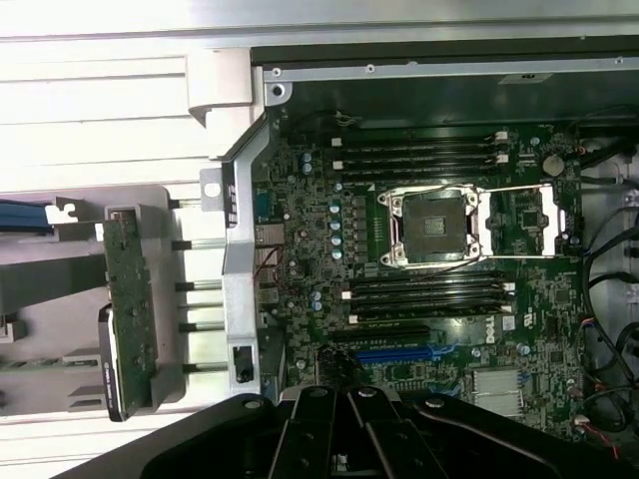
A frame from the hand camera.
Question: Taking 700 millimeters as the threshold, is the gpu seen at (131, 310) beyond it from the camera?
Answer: no

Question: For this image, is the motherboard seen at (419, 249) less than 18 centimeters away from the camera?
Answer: no

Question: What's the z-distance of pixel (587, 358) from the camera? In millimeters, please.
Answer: approx. 371 millimeters

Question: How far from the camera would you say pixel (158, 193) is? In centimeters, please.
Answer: approx. 36.8 centimeters

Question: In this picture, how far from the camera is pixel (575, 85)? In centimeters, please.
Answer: approx. 25.0 centimeters

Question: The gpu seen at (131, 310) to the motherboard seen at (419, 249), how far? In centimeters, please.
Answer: approx. 25.2 centimeters

